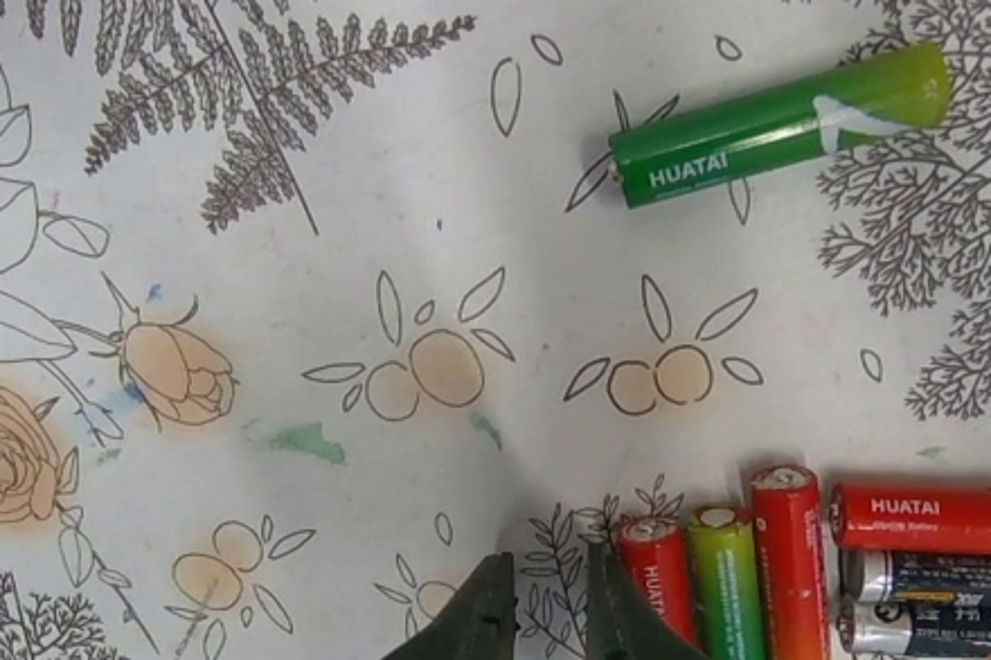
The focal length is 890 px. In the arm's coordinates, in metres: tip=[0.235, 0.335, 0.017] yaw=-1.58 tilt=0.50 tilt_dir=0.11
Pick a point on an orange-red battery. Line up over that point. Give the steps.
Orange-red battery: pixel (784, 492)
Where the gripper would land: (549, 565)
Offset right in the image ≈ 0.037 m
Offset up in the image ≈ 0.018 m
Image right, in the arm's axes = (cos(yaw), sin(yaw)) = (cos(-1.58), sin(-1.58)) = (-0.009, -1.000)
Image up, in the arm's axes = (-sin(yaw), cos(yaw)) = (1.000, -0.009)
Move = offset right × image right + offset up × image up = 0.037 × (-0.009, -1.000) + 0.018 × (1.000, -0.009) = (0.018, -0.037) m
Goal = tip + move = (0.235, 0.335) + (0.018, -0.037) = (0.253, 0.298) m
Distance to move = √(0.018² + (-0.037)²) = 0.041 m
Already lined up (within 0.02 m)? 0.041 ≥ 0.02, so no
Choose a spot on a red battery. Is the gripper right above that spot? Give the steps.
Red battery: pixel (654, 550)
Where the gripper would land: (549, 565)
Offset right in the image ≈ 0.017 m
Offset up in the image ≈ 0.008 m
Image right, in the arm's axes = (cos(yaw), sin(yaw)) = (cos(-1.58), sin(-1.58)) = (-0.009, -1.000)
Image up, in the arm's axes = (-sin(yaw), cos(yaw)) = (1.000, -0.009)
Move = offset right × image right + offset up × image up = 0.017 × (-0.009, -1.000) + 0.008 × (1.000, -0.009) = (0.008, -0.017) m
Goal = tip + move = (0.235, 0.335) + (0.008, -0.017) = (0.243, 0.318) m
Distance to move = √(0.008² + (-0.017)²) = 0.019 m
Lined up (within 0.02 m)? 0.019 < 0.02, so yes
